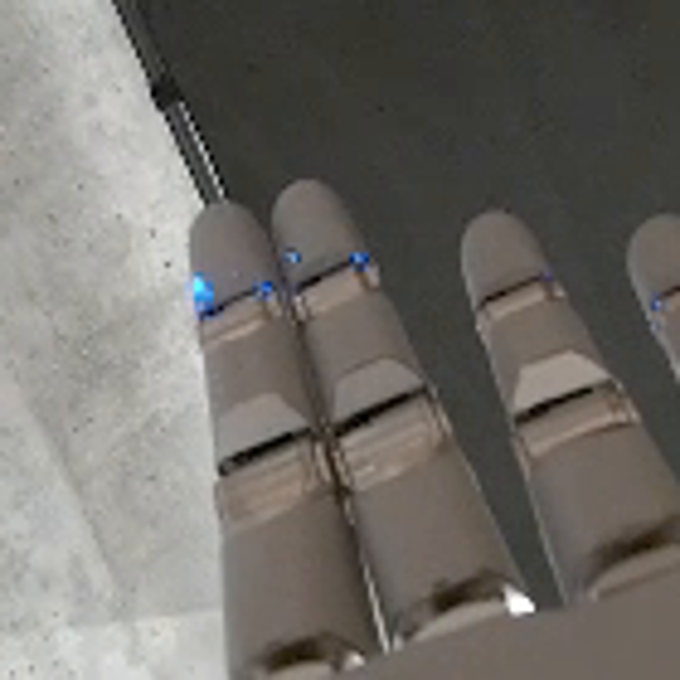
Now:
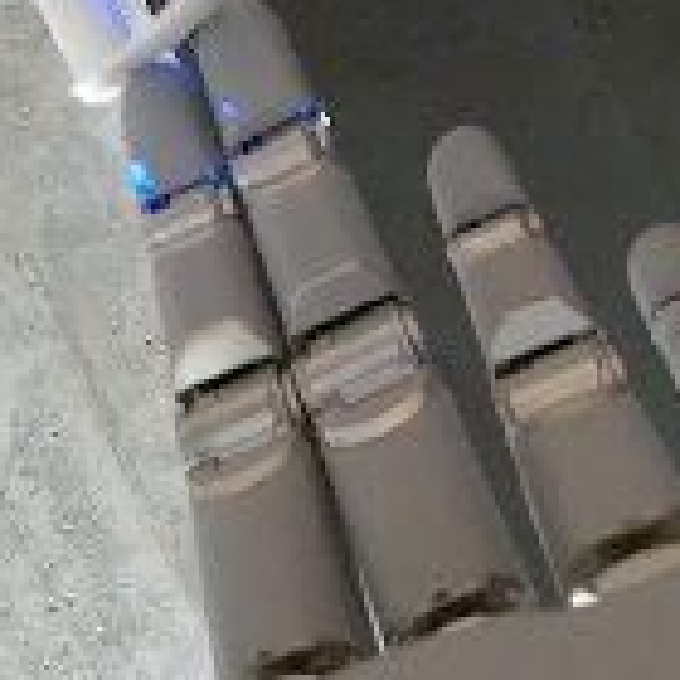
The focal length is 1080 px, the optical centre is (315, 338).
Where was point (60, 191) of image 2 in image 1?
out of view
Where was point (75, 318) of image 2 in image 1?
out of view
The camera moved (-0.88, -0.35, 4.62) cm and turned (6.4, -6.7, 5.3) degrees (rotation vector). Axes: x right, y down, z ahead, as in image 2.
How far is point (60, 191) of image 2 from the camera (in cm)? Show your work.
Same point in image 1: out of view, so can't triangulate
Depth ≈ 111.2 cm
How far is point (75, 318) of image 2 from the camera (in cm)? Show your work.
Same point in image 1: out of view, so can't triangulate
Depth ≈ 108.3 cm
